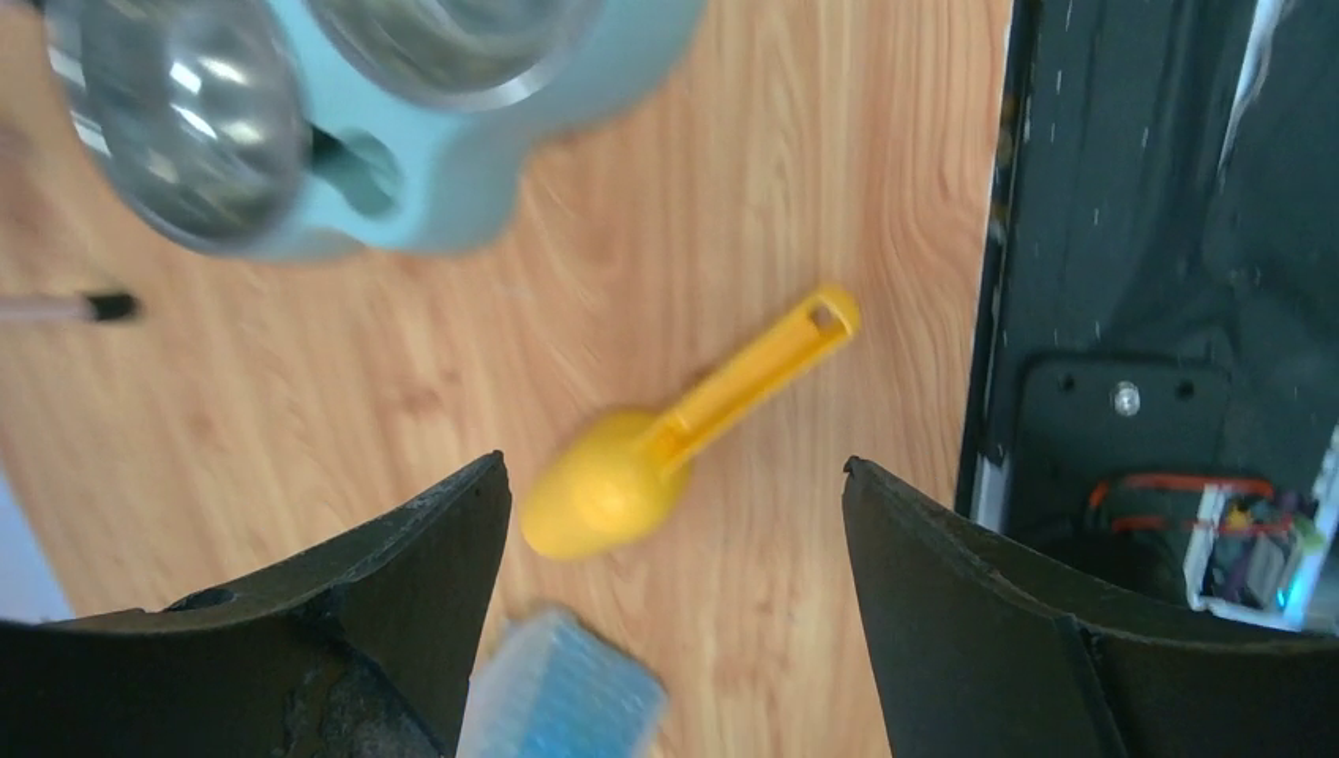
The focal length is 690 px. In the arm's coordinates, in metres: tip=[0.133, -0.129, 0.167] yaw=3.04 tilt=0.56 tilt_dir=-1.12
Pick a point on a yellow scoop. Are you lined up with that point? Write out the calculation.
Yellow scoop: at (607, 490)
Where the gripper would land: (797, 278)
Error right in the image ≈ -0.073 m
Error up in the image ≈ -0.097 m
Image right, in the arm's axes = (cos(yaw), sin(yaw)) = (cos(3.04), sin(3.04)) = (-0.995, 0.101)
Image up, in the arm's axes = (-sin(yaw), cos(yaw)) = (-0.101, -0.995)
Move = error right · image right + error up · image up = -0.073 · (-0.995, 0.101) + (-0.097) · (-0.101, -0.995) = (0.082, 0.089) m
Goal = tip + move = (0.133, -0.129) + (0.082, 0.089) = (0.215, -0.040) m
Length of the move = √(0.082² + 0.089²) = 0.121 m
Lined up (within 0.02 m)? 0.121 ≥ 0.02, so no
